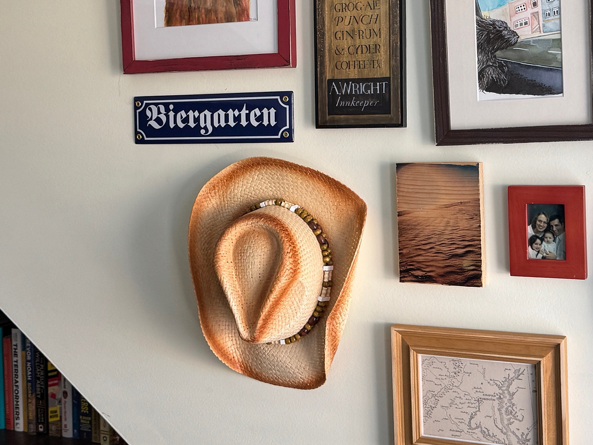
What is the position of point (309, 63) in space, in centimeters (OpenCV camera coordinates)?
(3, -30, 154)

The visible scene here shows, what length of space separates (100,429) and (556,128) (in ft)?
4.31

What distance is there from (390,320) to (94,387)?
27.7 inches

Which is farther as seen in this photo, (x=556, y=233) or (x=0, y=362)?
(x=0, y=362)

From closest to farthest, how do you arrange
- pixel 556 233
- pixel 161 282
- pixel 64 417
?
pixel 556 233 < pixel 161 282 < pixel 64 417

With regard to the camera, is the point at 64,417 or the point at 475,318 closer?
the point at 475,318

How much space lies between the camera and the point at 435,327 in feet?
4.96

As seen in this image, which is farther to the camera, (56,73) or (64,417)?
(64,417)

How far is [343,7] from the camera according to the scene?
1484mm

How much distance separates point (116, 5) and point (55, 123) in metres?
0.29

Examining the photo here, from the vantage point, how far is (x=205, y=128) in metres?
1.63

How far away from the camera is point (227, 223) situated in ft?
5.28

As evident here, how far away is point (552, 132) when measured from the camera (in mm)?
1367

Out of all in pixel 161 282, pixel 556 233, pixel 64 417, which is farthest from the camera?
pixel 64 417

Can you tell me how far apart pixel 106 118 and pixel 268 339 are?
603 mm

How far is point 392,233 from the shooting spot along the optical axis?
1527 mm

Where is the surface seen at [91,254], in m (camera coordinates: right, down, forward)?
(-0.44, 0.07, 1.78)

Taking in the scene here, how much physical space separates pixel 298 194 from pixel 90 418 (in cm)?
89

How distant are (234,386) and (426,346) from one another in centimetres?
43

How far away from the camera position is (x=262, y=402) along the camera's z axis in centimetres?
168

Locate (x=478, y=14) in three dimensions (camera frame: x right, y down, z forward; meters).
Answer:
(0.32, -0.36, 1.39)

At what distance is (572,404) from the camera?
1436 millimetres

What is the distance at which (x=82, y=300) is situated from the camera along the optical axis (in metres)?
1.81
